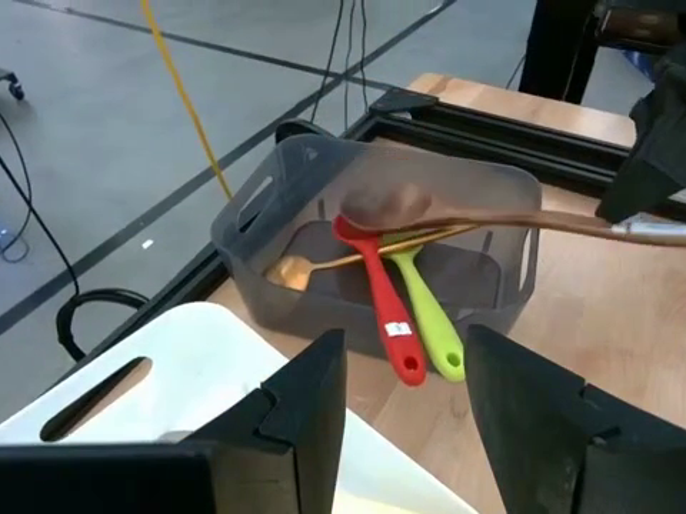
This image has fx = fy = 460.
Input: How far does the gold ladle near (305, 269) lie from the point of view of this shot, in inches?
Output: Looks like 13.1 inches.
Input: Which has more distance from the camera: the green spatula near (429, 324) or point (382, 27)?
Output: Farther: point (382, 27)
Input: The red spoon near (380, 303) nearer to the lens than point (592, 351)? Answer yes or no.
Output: yes
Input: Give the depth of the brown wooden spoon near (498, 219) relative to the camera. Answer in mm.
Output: The brown wooden spoon near (498, 219) sits about 285 millimeters away.
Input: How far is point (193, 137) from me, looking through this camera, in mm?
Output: It's 2144 millimeters away.
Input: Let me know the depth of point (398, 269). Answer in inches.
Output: 12.3 inches, roughly.
